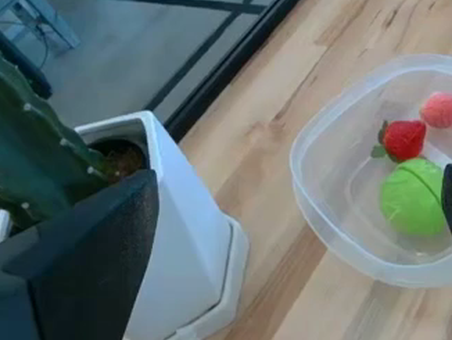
Q: Swiping the pink toy toward the gripper: right or left, from the camera's view? Return JSON.
A: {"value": "left"}
Q: Reading the image line by line, starting at the top like a page of text, which of the green ball or the pink toy comes later? Return JSON.
A: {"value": "the green ball"}
Q: To line up the gripper with the pink toy, which way, left or right, should the gripper be moved in the camera's view? Return JSON.
A: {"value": "right"}
